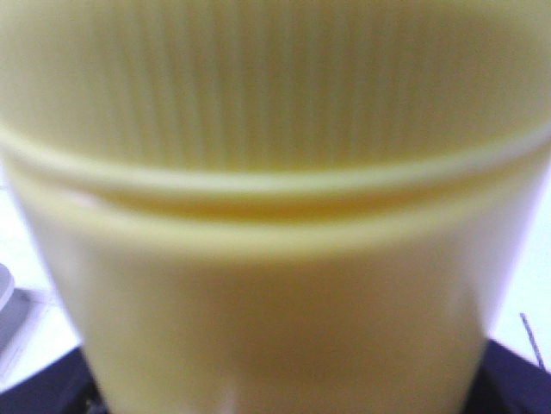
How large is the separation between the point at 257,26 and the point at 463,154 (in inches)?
4.19

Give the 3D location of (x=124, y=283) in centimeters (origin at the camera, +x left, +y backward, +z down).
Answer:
(4.5, -12.9, 2.6)

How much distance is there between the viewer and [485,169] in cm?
19.1

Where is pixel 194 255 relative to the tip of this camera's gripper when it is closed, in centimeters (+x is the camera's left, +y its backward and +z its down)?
(2.8, -2.0, -1.3)

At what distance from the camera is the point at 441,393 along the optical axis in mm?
65

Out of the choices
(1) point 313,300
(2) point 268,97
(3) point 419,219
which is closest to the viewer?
(1) point 313,300

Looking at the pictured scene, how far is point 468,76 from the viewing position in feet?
0.62

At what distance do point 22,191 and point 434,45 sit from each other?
20.2cm

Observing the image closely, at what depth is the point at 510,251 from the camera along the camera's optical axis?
208mm

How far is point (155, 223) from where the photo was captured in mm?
158

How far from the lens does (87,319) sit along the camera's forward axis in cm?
11.8

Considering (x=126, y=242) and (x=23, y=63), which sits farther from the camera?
(x=23, y=63)

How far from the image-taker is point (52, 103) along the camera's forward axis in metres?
0.19

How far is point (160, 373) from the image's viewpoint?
73 millimetres

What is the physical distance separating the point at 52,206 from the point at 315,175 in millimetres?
114

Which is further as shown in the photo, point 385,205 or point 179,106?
point 179,106

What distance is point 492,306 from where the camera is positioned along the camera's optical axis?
0.584 feet

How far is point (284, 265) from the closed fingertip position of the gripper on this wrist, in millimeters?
14

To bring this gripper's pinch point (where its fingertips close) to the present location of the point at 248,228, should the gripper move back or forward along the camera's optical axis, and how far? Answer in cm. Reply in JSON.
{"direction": "forward", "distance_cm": 3.4}

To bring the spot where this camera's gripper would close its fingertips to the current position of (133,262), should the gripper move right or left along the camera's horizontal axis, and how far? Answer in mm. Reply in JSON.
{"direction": "left", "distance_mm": 48}

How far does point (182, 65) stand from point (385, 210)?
10.6cm

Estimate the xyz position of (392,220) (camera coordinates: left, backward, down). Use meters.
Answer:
(-0.044, -0.156, 0.009)

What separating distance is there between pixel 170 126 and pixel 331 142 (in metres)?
0.07

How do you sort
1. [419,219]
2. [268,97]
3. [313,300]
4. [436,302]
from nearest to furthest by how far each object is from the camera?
[313,300] < [436,302] < [419,219] < [268,97]

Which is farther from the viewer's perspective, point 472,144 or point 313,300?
point 472,144

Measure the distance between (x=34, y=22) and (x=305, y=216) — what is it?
0.474 ft

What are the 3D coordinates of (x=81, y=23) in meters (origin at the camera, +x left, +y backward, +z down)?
(0.082, -0.184, -0.074)
